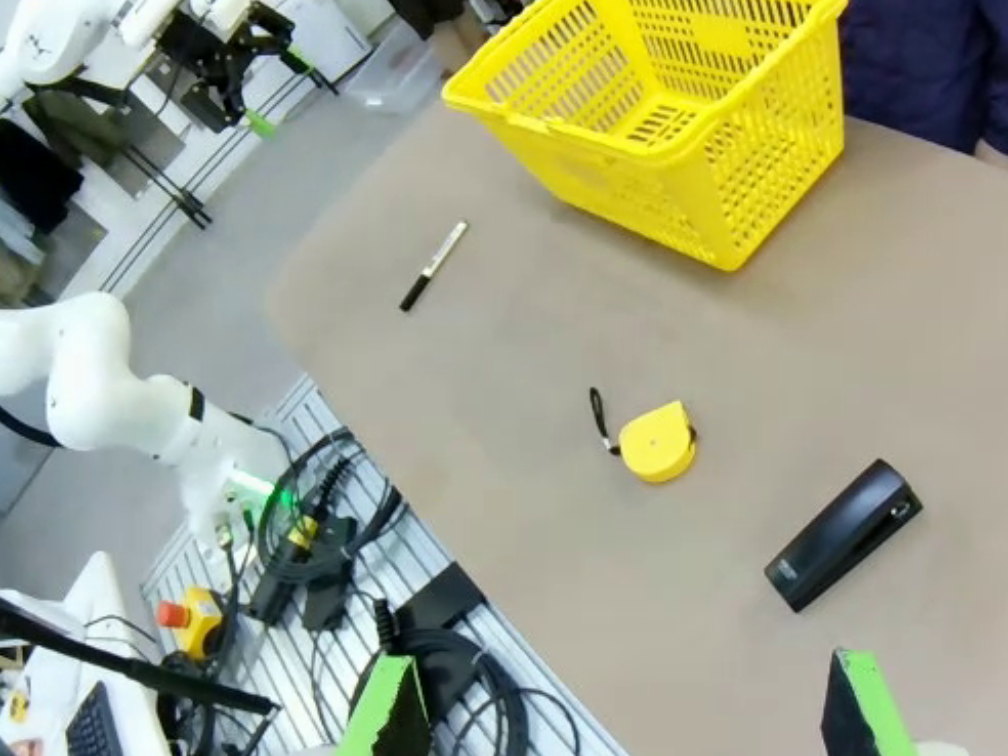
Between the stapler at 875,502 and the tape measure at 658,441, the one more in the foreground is the stapler.
